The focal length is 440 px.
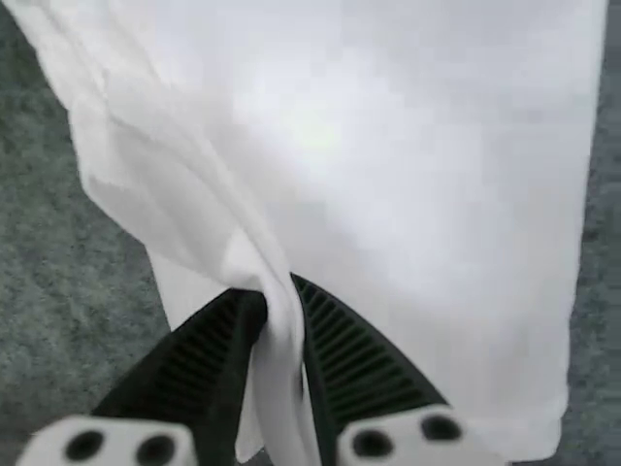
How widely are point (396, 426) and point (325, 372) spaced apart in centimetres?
2.0

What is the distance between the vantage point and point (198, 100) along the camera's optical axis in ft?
0.413

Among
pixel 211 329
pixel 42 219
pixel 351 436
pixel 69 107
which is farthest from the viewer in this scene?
pixel 42 219

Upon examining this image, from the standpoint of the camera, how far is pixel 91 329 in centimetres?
18.3

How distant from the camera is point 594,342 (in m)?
0.154

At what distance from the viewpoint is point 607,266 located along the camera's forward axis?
0.139m

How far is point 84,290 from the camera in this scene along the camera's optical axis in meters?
0.173

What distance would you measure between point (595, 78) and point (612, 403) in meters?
0.126

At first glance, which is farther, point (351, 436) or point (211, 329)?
point (211, 329)

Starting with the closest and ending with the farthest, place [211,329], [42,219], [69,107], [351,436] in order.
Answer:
[351,436]
[211,329]
[69,107]
[42,219]

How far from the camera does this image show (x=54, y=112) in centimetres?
13.8

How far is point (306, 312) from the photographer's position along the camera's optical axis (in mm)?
113

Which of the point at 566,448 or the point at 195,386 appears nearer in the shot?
the point at 195,386

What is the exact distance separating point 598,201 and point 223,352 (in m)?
0.114

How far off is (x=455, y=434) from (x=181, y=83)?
0.109 metres

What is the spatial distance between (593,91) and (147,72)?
0.119 metres

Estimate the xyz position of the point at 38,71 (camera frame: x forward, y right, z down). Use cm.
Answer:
(13.2, -8.0, -4.7)

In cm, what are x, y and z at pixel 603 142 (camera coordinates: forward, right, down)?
(12.1, 8.1, -2.3)

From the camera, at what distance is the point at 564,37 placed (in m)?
0.108

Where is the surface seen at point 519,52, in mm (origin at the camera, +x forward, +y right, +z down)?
(110, 53, -43)

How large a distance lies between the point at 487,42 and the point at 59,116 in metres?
0.126

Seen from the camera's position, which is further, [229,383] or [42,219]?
[42,219]

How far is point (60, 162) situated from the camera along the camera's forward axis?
147 millimetres
